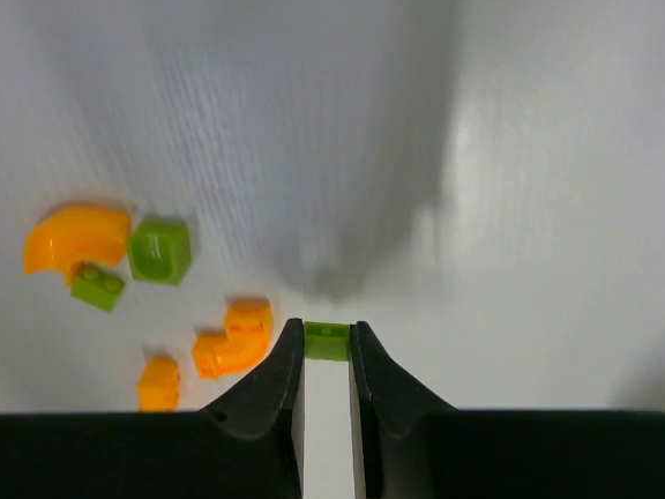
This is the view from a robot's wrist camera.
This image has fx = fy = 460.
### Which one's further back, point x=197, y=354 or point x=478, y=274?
Point x=197, y=354

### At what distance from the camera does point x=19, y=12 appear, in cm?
Approx. 11.8 cm

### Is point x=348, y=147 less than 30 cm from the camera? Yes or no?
Yes

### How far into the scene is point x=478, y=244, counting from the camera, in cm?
Approx. 14.4 cm

